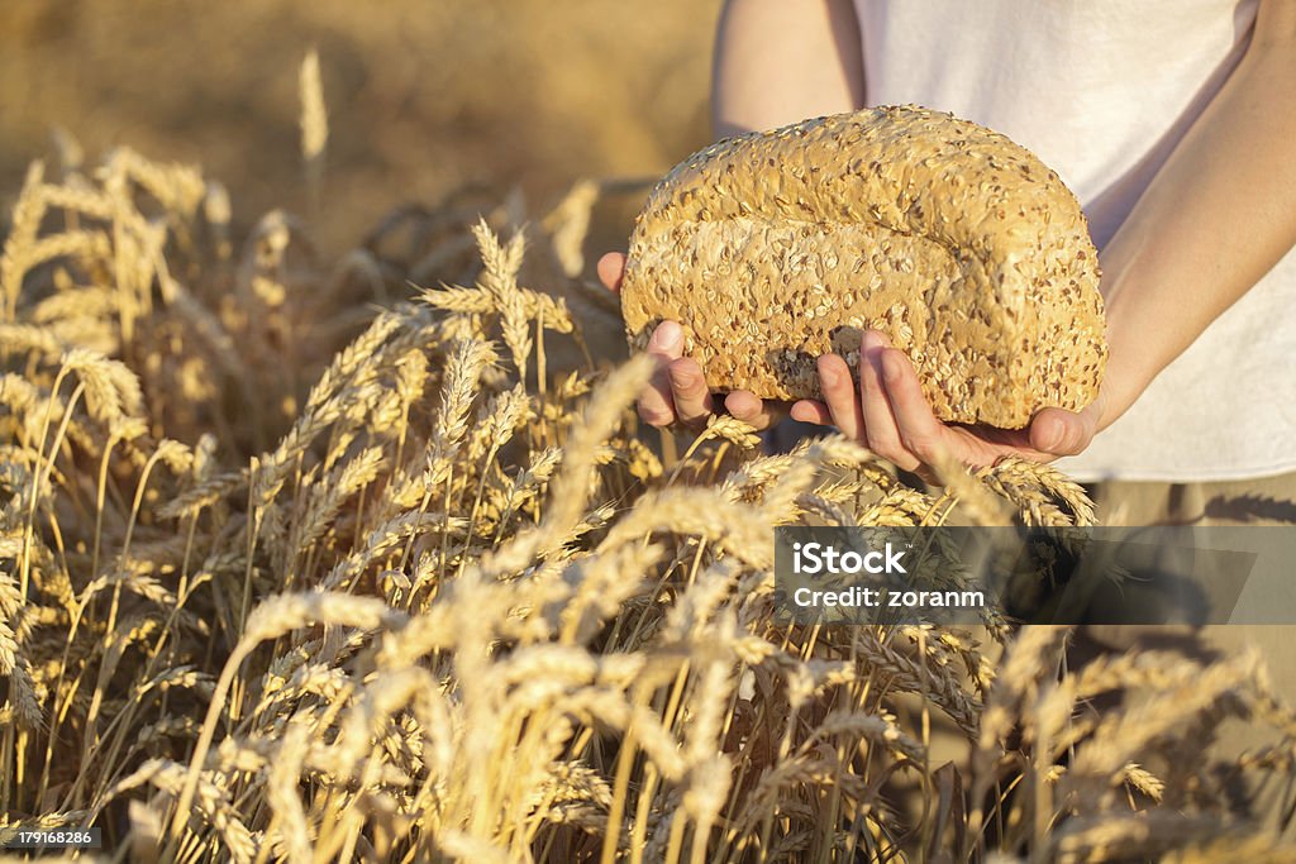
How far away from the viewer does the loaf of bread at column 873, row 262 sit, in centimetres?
~73.9 cm.
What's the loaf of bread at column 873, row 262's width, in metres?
~0.130 m.
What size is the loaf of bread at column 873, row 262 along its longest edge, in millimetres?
~230 mm.
